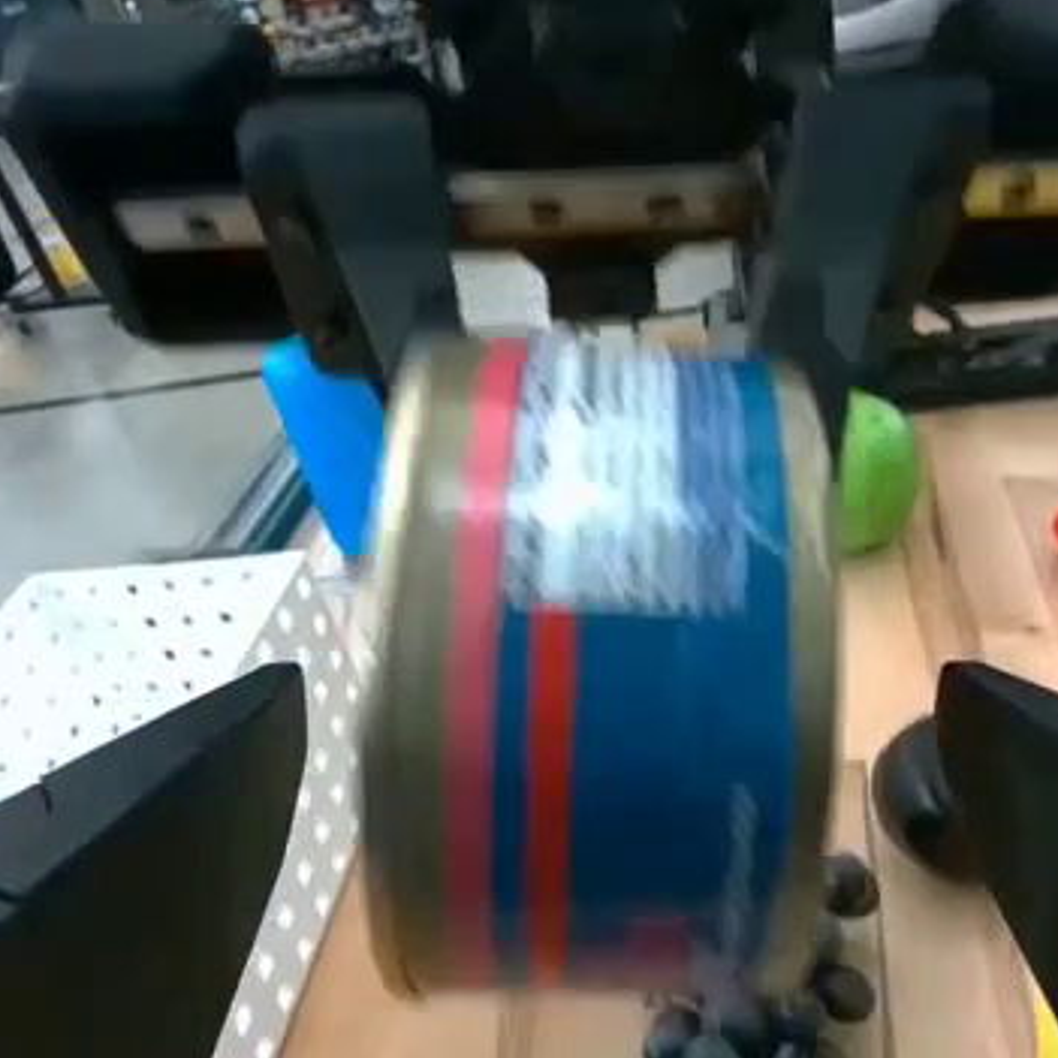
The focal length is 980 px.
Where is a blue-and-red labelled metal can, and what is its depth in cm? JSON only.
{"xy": [598, 733], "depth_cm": 8.8}
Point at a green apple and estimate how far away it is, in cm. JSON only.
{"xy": [878, 438], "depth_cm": 48.2}
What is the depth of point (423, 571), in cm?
9.1
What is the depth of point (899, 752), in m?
0.349
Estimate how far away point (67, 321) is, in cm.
450.5
